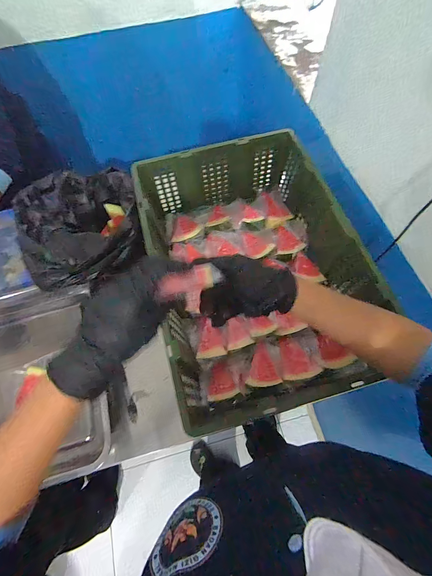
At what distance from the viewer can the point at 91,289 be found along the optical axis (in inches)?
20.12

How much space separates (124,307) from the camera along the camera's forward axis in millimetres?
538

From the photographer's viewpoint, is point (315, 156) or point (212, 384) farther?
point (315, 156)

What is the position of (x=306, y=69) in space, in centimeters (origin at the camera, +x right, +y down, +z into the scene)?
(25.6, -61.9, 78.1)

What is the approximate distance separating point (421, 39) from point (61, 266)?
0.656m

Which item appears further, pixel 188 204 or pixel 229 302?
pixel 188 204

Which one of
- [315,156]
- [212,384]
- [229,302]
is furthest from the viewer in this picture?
[315,156]

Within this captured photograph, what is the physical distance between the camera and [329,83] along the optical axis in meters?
0.612

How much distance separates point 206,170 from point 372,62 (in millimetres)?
372

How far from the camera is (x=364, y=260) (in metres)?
0.487

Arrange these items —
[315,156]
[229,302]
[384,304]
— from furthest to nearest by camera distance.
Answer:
[315,156]
[384,304]
[229,302]

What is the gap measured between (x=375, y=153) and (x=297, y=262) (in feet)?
0.834

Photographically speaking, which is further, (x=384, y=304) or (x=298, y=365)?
(x=298, y=365)

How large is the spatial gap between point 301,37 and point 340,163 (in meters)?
0.544

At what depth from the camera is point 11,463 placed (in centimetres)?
24.1

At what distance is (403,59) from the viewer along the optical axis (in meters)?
0.433

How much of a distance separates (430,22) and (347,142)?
0.230m

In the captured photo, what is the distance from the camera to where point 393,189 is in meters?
0.506

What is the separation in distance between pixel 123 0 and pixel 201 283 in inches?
47.93

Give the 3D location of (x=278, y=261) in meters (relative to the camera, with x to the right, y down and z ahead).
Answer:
(0.138, -0.059, 0.610)

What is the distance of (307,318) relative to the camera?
0.359m

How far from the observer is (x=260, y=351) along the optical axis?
540 mm

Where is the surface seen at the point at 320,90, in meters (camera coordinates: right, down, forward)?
(0.245, -0.464, 0.648)
